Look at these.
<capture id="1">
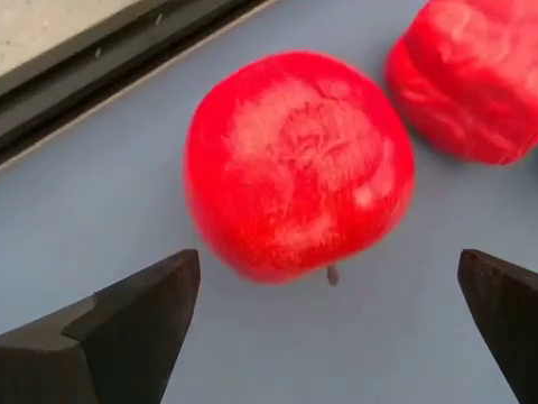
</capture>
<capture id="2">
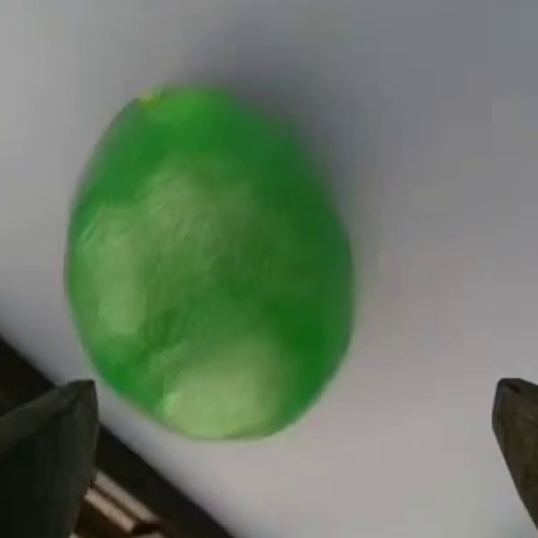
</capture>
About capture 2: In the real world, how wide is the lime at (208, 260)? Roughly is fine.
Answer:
Approximately 0.06 meters
